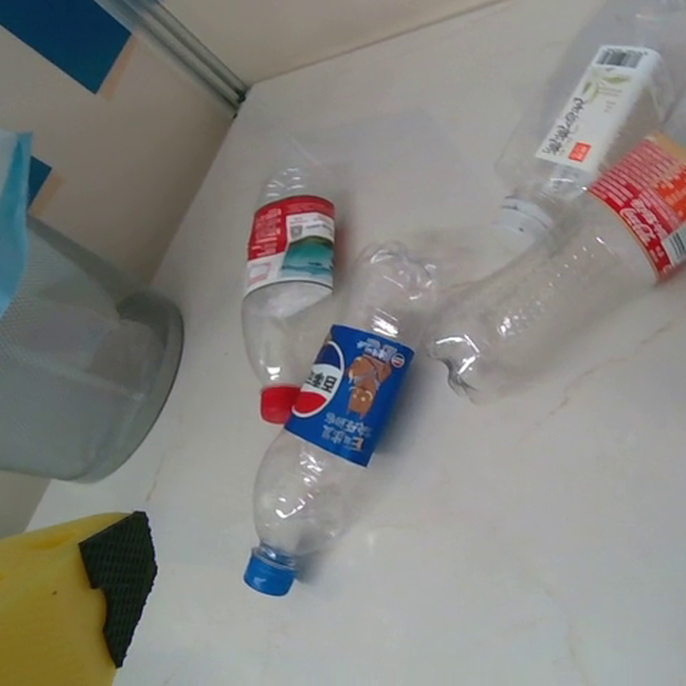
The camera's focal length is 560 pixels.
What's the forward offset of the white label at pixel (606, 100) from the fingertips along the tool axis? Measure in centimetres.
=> ~27.3 centimetres
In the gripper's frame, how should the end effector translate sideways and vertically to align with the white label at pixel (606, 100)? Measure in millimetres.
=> 102 millimetres right, 53 millimetres up
